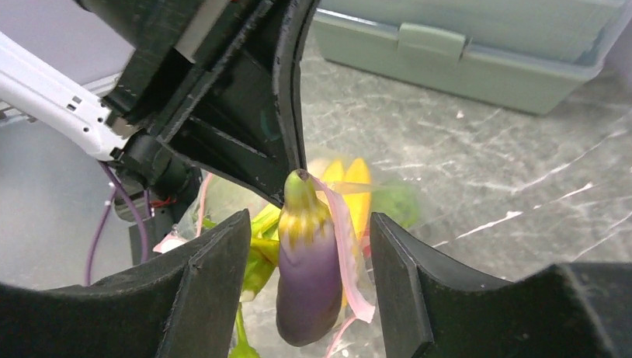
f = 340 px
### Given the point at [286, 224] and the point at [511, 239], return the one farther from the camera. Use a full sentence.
Of the two, the point at [286, 224] and the point at [511, 239], the farther is the point at [511, 239].

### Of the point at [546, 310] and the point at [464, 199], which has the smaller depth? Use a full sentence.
In the depth comparison of the point at [546, 310] and the point at [464, 199], the closer one is the point at [546, 310].

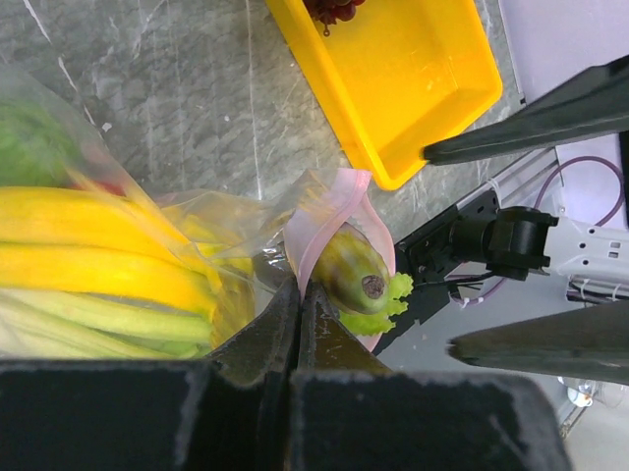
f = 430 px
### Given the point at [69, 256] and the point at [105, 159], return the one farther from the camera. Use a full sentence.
Of the two, the point at [69, 256] and the point at [105, 159], the farther is the point at [105, 159].

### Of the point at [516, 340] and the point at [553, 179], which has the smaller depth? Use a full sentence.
In the depth comparison of the point at [516, 340] and the point at [553, 179], the closer one is the point at [516, 340].

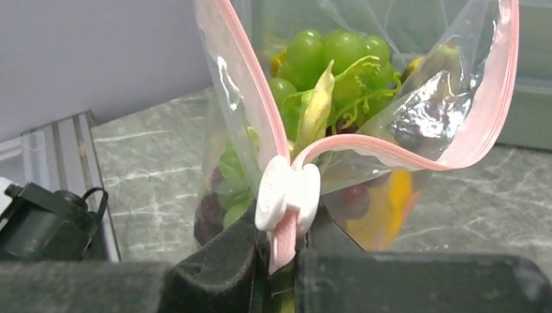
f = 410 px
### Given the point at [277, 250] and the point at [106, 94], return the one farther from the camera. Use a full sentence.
Of the two, the point at [277, 250] and the point at [106, 94], the farther is the point at [106, 94].

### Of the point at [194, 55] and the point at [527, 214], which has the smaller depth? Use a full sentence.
In the depth comparison of the point at [194, 55] and the point at [527, 214], the closer one is the point at [527, 214].

